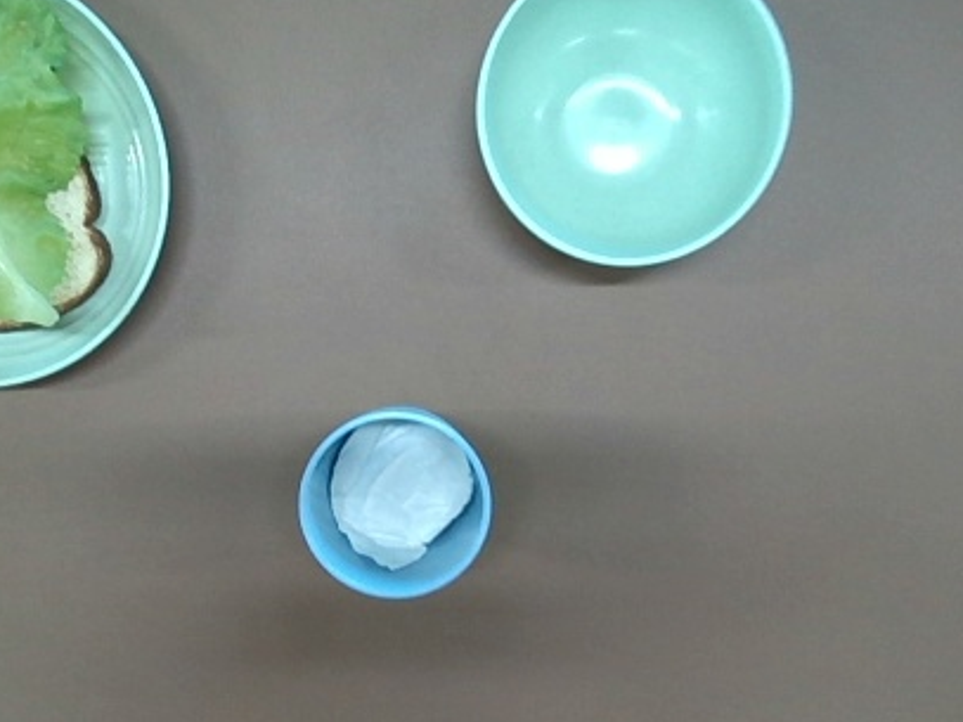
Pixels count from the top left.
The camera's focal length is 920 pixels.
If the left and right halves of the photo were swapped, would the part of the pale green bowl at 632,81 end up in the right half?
no

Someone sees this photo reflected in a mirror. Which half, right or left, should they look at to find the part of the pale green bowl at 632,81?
left

